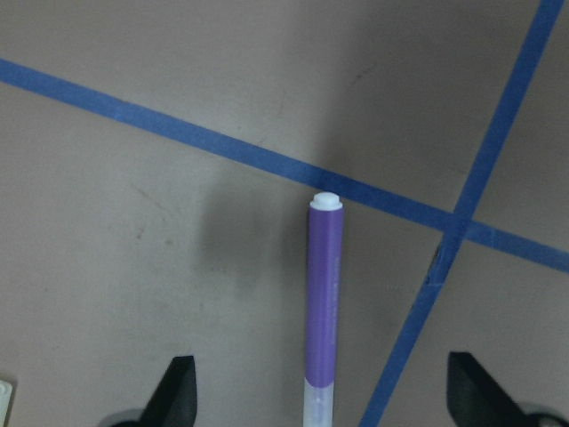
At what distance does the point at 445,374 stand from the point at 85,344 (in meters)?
0.196

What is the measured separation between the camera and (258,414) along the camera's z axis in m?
0.231

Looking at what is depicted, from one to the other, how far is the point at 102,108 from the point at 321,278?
0.133m

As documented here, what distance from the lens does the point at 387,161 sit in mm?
198

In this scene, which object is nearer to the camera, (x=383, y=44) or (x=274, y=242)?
(x=383, y=44)

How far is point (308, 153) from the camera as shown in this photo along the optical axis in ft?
0.649

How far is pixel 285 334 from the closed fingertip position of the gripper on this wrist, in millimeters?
61

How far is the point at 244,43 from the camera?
187mm

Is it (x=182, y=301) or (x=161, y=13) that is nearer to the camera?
(x=161, y=13)

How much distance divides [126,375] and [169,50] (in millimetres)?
171

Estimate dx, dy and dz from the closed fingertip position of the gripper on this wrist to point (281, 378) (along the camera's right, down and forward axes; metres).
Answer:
(-0.015, 0.032, 0.066)

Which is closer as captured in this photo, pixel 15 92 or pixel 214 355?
pixel 15 92

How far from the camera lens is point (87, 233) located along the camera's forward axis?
0.208 metres

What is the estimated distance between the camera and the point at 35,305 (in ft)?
0.711

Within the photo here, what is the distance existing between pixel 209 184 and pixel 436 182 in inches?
4.35

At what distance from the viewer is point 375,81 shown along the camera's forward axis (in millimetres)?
190

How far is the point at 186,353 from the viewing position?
0.223 meters

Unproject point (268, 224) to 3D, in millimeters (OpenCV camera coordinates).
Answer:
(-9, 5, 206)

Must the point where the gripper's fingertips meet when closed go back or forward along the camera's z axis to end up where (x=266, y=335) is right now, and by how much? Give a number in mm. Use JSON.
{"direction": "forward", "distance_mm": 60}

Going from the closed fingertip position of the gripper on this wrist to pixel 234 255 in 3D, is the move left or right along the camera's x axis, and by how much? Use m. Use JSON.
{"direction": "left", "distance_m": 0.039}

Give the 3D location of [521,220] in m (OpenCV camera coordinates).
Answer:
(0.116, 0.002, 0.205)

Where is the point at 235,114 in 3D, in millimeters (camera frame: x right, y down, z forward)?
(-24, -47, 194)

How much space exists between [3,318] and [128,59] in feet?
0.497

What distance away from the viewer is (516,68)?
18.8cm

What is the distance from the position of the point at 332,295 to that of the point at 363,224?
0.039 m
